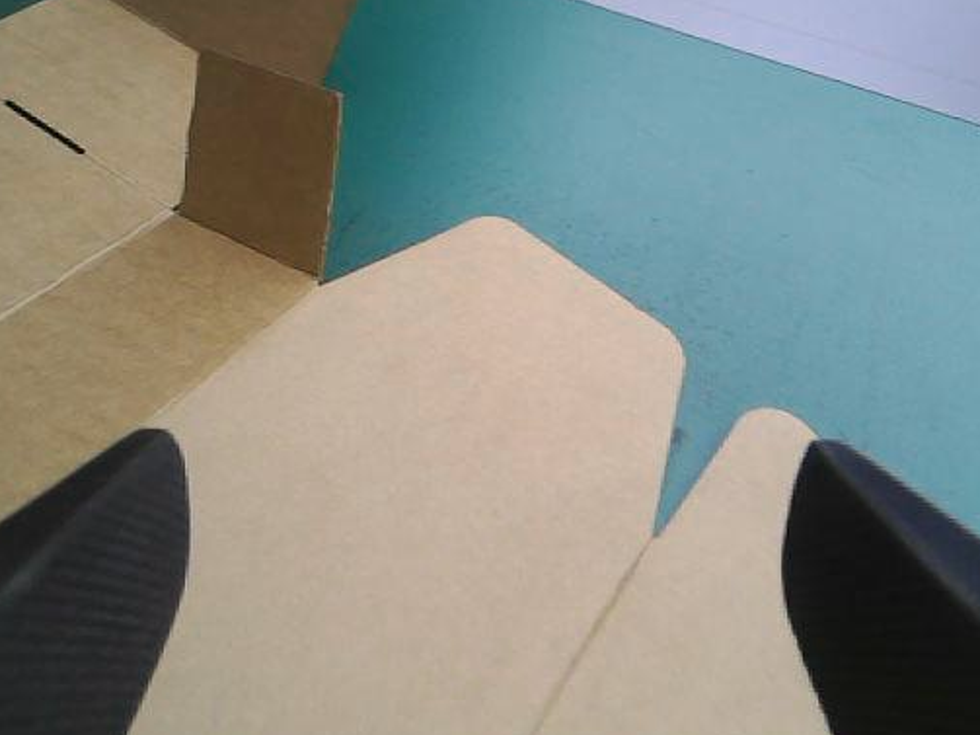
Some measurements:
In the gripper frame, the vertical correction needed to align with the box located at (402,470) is 0.151 m down.
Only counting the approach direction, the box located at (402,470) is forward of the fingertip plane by 0.233 m.
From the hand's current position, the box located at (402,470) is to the left.
